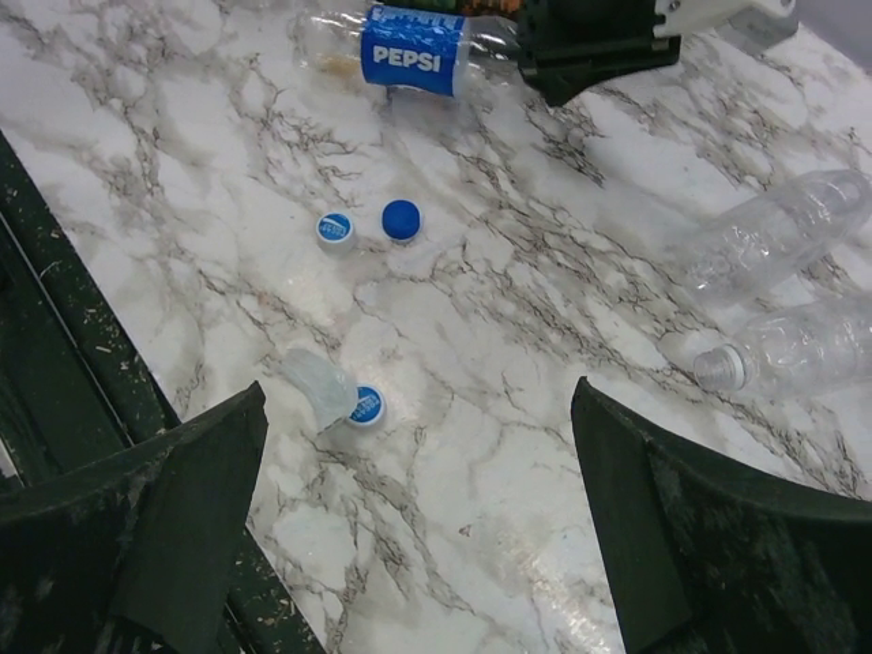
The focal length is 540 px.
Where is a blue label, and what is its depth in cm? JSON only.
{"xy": [410, 47], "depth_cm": 41.7}
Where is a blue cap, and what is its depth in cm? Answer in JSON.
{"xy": [401, 217], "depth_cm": 41.8}
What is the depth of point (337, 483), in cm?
35.1
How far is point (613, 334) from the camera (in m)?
0.40
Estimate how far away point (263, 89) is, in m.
0.48
